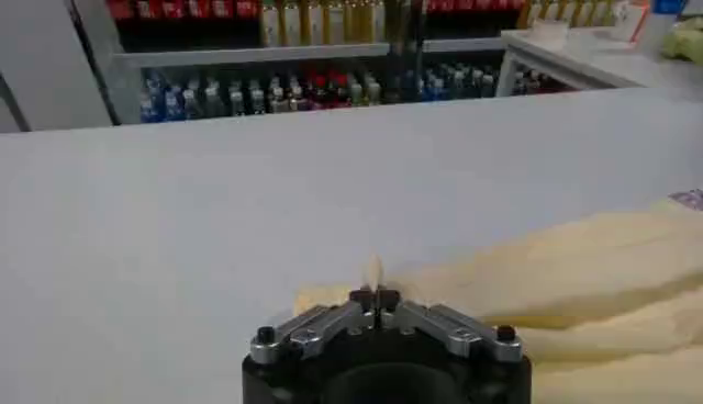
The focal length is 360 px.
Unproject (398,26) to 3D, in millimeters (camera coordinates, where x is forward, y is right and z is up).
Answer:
(1208, 153, 602)

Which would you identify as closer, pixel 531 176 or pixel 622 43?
pixel 531 176

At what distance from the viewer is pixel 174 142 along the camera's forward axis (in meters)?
0.49

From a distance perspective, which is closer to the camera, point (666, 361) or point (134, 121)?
point (666, 361)

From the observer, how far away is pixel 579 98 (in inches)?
26.01

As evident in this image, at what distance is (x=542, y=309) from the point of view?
274 millimetres

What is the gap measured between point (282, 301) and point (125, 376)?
10.9 centimetres

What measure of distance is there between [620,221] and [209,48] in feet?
3.83

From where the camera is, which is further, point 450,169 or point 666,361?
point 450,169

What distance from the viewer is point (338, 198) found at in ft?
1.28

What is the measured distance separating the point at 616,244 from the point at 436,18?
46.98 inches

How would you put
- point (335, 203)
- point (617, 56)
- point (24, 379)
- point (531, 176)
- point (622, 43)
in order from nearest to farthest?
point (24, 379) → point (335, 203) → point (531, 176) → point (617, 56) → point (622, 43)

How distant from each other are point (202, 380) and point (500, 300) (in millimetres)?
218

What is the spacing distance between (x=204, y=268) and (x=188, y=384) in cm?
10.2

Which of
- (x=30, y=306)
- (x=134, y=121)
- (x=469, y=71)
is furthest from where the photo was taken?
(x=469, y=71)

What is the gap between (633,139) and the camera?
0.53 metres

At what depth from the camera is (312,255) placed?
12.51 inches

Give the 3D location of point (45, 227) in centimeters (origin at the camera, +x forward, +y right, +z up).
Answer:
(34.1, -29.1, -2.0)

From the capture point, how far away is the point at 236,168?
1.427ft

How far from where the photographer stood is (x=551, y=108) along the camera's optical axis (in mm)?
619

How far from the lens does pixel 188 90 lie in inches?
48.16

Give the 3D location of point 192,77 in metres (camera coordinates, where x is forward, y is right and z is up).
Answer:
(1.346, -0.596, 0.483)

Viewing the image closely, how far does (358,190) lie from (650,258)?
0.28 m
